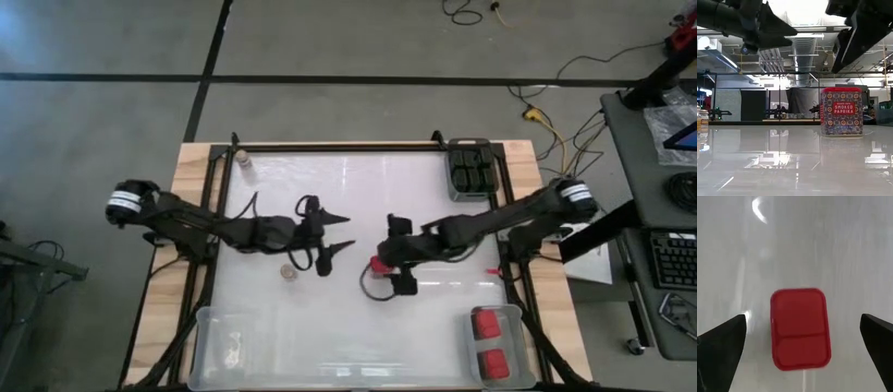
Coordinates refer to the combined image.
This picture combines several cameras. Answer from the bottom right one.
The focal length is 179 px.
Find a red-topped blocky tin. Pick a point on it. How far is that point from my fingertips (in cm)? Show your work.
Where the fingertips would meet: pixel (808, 324), depth ~ 10.9 cm
Red-topped blocky tin: pixel (800, 328), depth ~ 14.2 cm
Ahead = object depth - fingertip depth = 14.2 - 10.9 = 3.3 cm
Right of the fingertips ~ -0.3 cm
Down from the fingertips ~ 0.9 cm
Distance = sqrt(ahead**2 + right**2 + down**2) = sqrt(3.3**2 + (-0.3)**2 + 0.9**2) = 3.4 cm
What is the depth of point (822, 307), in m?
0.147
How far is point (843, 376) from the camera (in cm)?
22.0
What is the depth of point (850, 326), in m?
0.232
